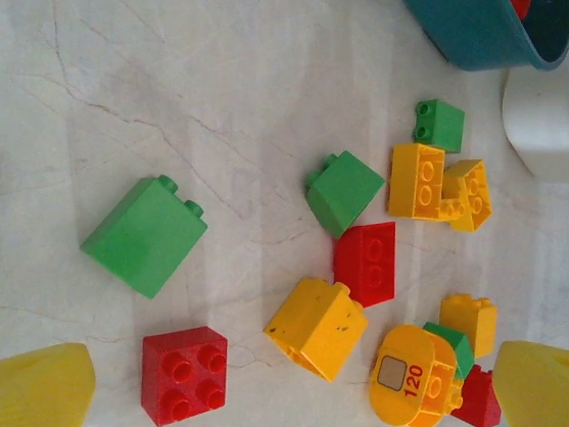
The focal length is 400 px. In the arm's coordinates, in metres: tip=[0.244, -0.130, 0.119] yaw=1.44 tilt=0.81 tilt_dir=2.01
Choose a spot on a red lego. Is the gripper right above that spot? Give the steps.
Red lego: at (185, 362)
Spot straight below the gripper: (146, 295)
Offset right in the picture: about 0.013 m
Offset up in the picture: about -0.028 m
Picture right, in the arm's axes = (cos(yaw), sin(yaw)) = (cos(1.44), sin(1.44)) = (0.130, 0.991)
Picture up, in the arm's axes = (-sin(yaw), cos(yaw)) = (-0.991, 0.130)
Move = offset right * picture right + offset up * picture up = 0.013 * (0.130, 0.991) + (-0.028) * (-0.991, 0.130) = (0.029, 0.009) m
Target = tip + move = (0.244, -0.130) + (0.029, 0.009) = (0.273, -0.121) m
Length of the move = sqrt(0.029^2 + 0.009^2) = 0.030 m
Lined up (within 0.02 m)? 0.030 >= 0.02, so no
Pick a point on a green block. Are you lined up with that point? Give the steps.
Green block: at (150, 231)
Spot straight below the gripper: (146, 295)
Offset right in the picture: about 0.003 m
Offset up in the picture: about 0.026 m
Picture right, in the arm's axes = (cos(yaw), sin(yaw)) = (cos(1.44), sin(1.44)) = (0.130, 0.991)
Picture up, in the arm's axes = (-sin(yaw), cos(yaw)) = (-0.991, 0.130)
Move = offset right * picture right + offset up * picture up = 0.003 * (0.130, 0.991) + 0.026 * (-0.991, 0.130) = (-0.025, 0.006) m
Target = tip + move = (0.244, -0.130) + (-0.025, 0.006) = (0.219, -0.124) m
Length of the move = sqrt((-0.025)^2 + 0.006^2) = 0.026 m
Lined up (within 0.02 m)? 0.026 >= 0.02, so no
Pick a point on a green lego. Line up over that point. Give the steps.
Green lego: at (439, 124)
Spot straight below the gripper: (146, 295)
Offset right in the picture: about 0.205 m
Offset up in the picture: about 0.087 m
Picture right, in the arm's axes = (cos(yaw), sin(yaw)) = (cos(1.44), sin(1.44)) = (0.130, 0.991)
Picture up, in the arm's axes = (-sin(yaw), cos(yaw)) = (-0.991, 0.130)
Move = offset right * picture right + offset up * picture up = 0.205 * (0.130, 0.991) + 0.087 * (-0.991, 0.130) = (-0.060, 0.214) m
Target = tip + move = (0.244, -0.130) + (-0.060, 0.214) = (0.184, 0.084) m
Length of the move = sqrt((-0.060)^2 + 0.214^2) = 0.222 m
Already lined up (within 0.02 m)? 0.222 >= 0.02, so no
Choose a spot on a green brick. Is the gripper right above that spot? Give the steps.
Green brick: at (457, 339)
Spot straight below the gripper: (146, 295)
Offset right in the picture: about 0.219 m
Offset up in the picture: about -0.068 m
Picture right, in the arm's axes = (cos(yaw), sin(yaw)) = (cos(1.44), sin(1.44)) = (0.130, 0.991)
Picture up, in the arm's axes = (-sin(yaw), cos(yaw)) = (-0.991, 0.130)
Move = offset right * picture right + offset up * picture up = 0.219 * (0.130, 0.991) + (-0.068) * (-0.991, 0.130) = (0.096, 0.208) m
Target = tip + move = (0.244, -0.130) + (0.096, 0.208) = (0.340, 0.078) m
Length of the move = sqrt(0.096^2 + 0.208^2) = 0.229 m
Lined up (within 0.02 m)? 0.229 >= 0.02, so no
